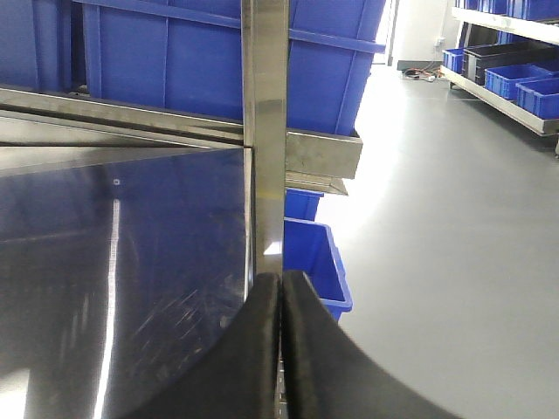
distance the surface at 468,180 to the smaller blue bin at 310,262	157 centimetres
camera-to-surface at 265,319 distance	9 centimetres
depth at the smaller blue bin at 310,262	130 centimetres
the steel post at 265,131 ↔ the surface at 148,84 distance	22 centimetres
